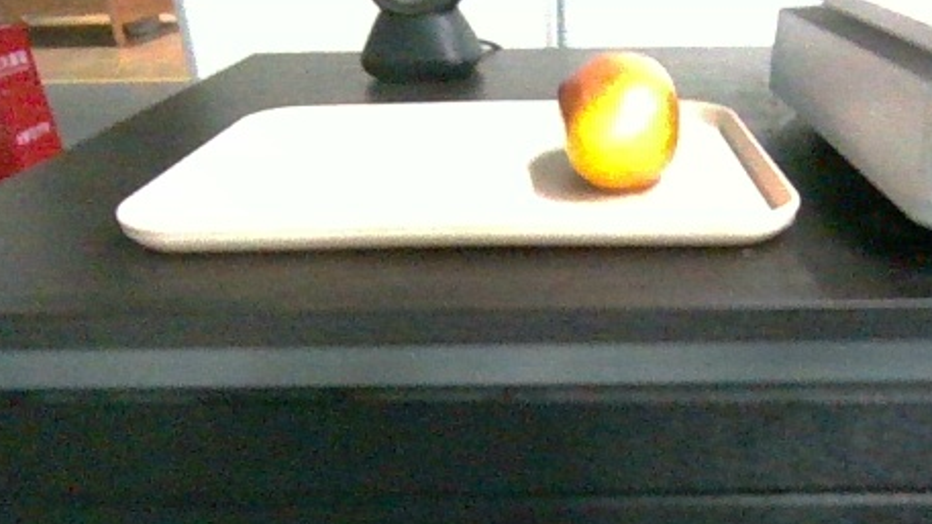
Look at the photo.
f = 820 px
Because of the smooth red-and-yellow oval mango, which side of the frame is the safe lane, right or left?
A: left B: right
Answer: A
Suppose a fan blew on the smooth red-and-yellow oval mango from the side that faces away from the centre of the picture. Which way would it get pushed, right or left?
A: right B: left
Answer: B
